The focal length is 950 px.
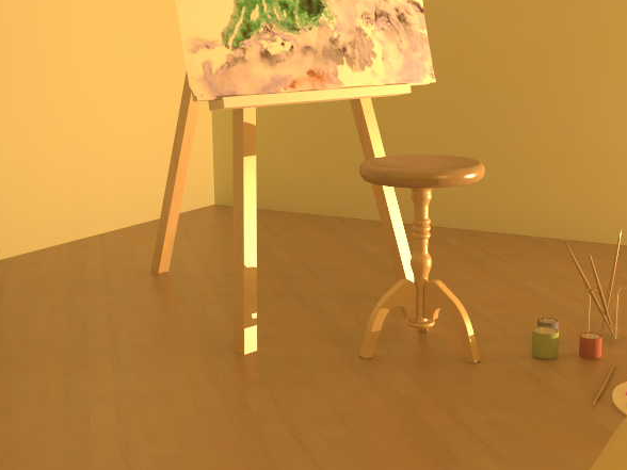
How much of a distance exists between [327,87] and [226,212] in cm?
212

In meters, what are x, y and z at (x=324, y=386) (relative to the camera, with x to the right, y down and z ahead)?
(0.03, 0.40, 2.50)

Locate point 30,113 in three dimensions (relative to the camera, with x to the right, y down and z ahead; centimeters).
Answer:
(-122, -52, 401)

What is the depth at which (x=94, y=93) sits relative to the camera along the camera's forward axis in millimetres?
4323

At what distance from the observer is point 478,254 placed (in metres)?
3.95

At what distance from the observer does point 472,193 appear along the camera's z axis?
4.40 m

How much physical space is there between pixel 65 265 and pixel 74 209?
0.52m

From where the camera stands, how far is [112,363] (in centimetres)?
268

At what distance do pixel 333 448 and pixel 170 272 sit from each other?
5.67 ft

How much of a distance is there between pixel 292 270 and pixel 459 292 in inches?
27.3

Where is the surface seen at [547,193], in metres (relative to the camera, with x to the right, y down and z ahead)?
(1.03, -0.19, 4.21)

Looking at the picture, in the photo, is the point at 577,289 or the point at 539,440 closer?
the point at 539,440

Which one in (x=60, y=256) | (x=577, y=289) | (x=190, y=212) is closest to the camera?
(x=577, y=289)

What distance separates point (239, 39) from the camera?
2.71 meters

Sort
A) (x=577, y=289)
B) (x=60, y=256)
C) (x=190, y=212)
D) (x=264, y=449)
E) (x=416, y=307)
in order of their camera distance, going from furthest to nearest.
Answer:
(x=190, y=212), (x=60, y=256), (x=577, y=289), (x=416, y=307), (x=264, y=449)

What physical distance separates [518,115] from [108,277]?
193 cm

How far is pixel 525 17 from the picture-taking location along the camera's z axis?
4.11 metres

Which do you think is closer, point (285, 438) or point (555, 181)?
point (285, 438)

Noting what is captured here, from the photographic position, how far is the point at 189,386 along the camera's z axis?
8.22 ft

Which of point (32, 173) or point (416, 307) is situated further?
point (32, 173)

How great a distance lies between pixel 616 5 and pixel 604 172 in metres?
0.69

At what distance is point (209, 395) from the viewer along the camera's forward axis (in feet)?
7.99

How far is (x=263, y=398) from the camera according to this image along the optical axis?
2.42m
